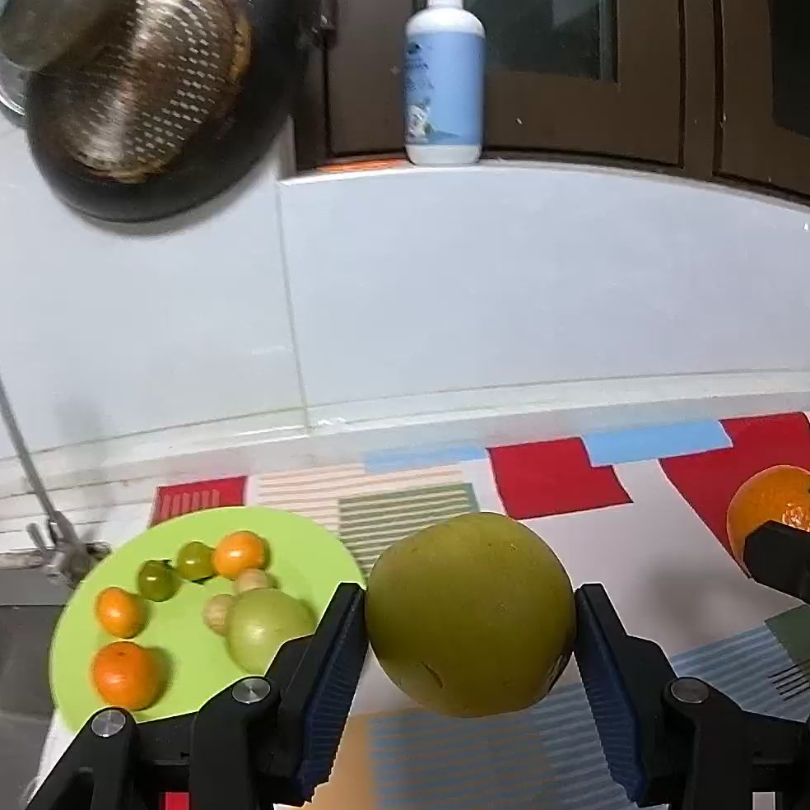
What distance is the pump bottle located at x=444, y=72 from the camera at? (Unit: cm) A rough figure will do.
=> 29 cm
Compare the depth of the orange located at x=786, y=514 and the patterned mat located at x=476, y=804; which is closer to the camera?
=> the orange
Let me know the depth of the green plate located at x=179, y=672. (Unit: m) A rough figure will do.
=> 0.25 m
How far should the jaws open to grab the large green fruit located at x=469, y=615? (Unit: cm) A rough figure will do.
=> 5 cm
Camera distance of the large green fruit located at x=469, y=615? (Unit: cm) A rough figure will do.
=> 10 cm
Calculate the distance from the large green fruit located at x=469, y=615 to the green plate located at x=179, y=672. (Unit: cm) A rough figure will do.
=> 25 cm
